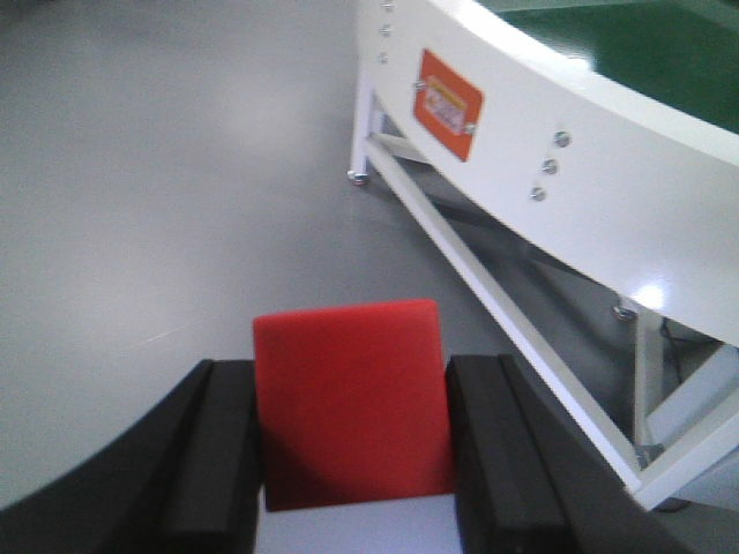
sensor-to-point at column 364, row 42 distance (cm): 101
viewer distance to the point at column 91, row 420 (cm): 116
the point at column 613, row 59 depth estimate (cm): 70
